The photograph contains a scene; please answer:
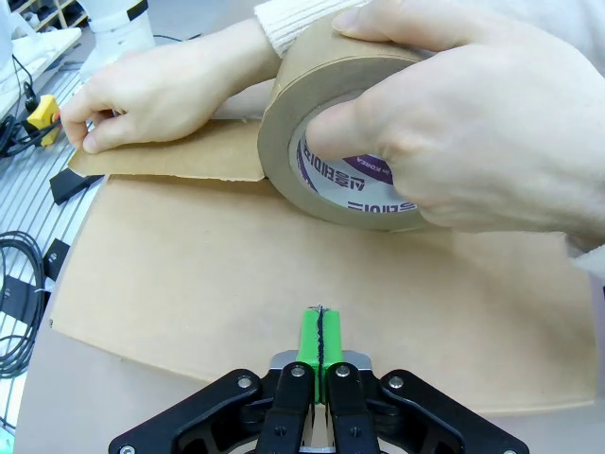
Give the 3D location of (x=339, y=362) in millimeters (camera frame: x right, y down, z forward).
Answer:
(12, 42, 106)

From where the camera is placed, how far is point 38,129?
19.86 inches

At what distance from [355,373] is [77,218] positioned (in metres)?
0.537

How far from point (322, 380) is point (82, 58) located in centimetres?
100.8

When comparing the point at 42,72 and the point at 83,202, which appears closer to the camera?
the point at 83,202

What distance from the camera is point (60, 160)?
0.527 m

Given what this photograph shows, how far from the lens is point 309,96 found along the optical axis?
150mm

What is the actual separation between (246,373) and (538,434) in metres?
0.293

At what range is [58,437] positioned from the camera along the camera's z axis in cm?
20.1

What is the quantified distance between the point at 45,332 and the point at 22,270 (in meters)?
0.273

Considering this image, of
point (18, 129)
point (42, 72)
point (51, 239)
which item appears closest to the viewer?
point (51, 239)

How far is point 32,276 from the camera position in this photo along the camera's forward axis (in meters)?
0.413

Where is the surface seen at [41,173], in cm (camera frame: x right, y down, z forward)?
(-50.3, -11.6, 51.2)

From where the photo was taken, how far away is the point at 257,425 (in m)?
0.098

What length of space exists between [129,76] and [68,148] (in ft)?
1.636

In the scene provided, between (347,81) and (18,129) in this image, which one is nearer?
(347,81)

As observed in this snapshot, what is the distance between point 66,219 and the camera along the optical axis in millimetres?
467

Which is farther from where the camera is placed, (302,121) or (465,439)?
(302,121)

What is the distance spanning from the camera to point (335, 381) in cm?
9.8

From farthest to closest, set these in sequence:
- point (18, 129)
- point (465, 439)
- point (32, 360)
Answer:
point (18, 129) → point (32, 360) → point (465, 439)

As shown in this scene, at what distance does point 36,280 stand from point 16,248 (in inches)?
4.45

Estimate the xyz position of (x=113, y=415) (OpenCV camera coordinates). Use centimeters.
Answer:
(-15.4, 14.7, 22.0)

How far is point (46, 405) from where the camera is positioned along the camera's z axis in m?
0.214
